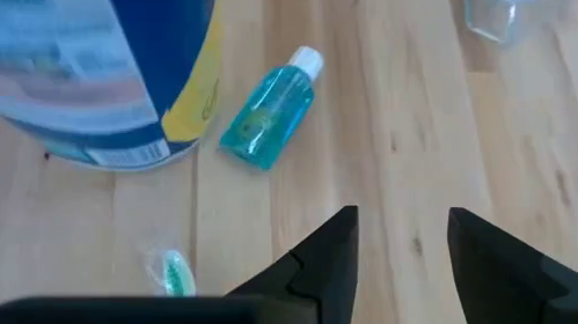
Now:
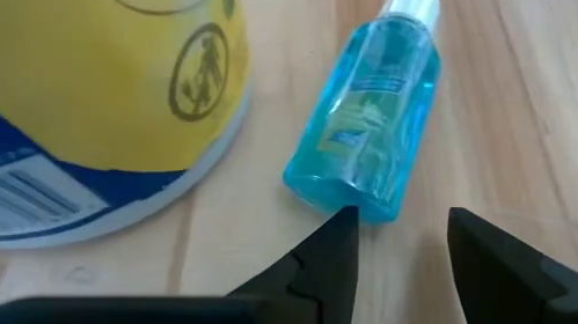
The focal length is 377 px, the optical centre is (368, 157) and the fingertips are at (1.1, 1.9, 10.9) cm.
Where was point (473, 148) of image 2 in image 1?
[333, 121]
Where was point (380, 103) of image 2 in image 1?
[272, 116]
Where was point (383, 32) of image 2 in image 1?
[285, 78]
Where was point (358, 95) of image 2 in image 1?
[263, 109]
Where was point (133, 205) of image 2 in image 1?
[177, 153]
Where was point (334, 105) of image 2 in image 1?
[251, 109]
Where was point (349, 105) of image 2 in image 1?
[257, 113]
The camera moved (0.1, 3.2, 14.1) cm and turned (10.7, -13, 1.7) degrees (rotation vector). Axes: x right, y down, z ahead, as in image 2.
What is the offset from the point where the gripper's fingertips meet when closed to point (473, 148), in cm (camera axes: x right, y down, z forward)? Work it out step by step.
Same point in image 1: (333, 121)
Lens distortion: small
Without the rotation = (333, 121) rotated by (-10.7, 13, -1.7) degrees = (419, 192)
Disparity in x = 419 - 473 = -54 px
Pixels from centre = 419 - 368 = 51 px
Depth = (focal length · move right - pixels from centre · move ahead) / disparity = (377 · 0.1 - 51 · 14.1) / (-54) = (37.7 - 719.1) / (-54) = -681.4 / (-54) = 12.6 cm
Right of the camera = (x - centre x) · depth / focal length = (473 - 368) · 12.6 / 377 = 3.5 cm
Down from the camera = (y - centre y) · depth / focal length = (148 - 157) · 12.6 / 377 = -0.3 cm
From the fingertips = (right, down, depth) - fingertips = (3.5, -0.3, 12.6) - (1.1, 1.9, 10.9) = (2.4, -2.2, 1.7) cm
Would the fingertips close on that exact spot? no
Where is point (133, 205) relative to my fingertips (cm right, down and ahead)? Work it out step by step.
Same point in image 1: (177, 153)
Lens distortion: small
Without the rotation = (177, 153) rotated by (-10.7, 13, -1.7) degrees = (274, 226)
Disparity in x = 274 - 133 = 141 px
Pixels from centre = 274 - 368 = -94 px
Depth = (focal length · move right - pixels from centre · move ahead) / disparity = (377 · 0.1 - (-94) · 14.1) / 141 = (37.7 - (-1325.4)) / 141 = 1363.1 / 141 = 9.7 cm
Right of the camera = (x - centre x) · depth / focal length = (133 - 368) · 9.7 / 377 = -6.0 cm
Down from the camera = (y - centre y) · depth / focal length = (205 - 157) · 9.7 / 377 = 1.2 cm
From the fingertips = (right, down, depth) - fingertips = (-6.0, 1.2, 9.7) - (1.1, 1.9, 10.9) = (-7.1, -0.7, -1.2) cm
Would the fingertips close on that exact spot? no
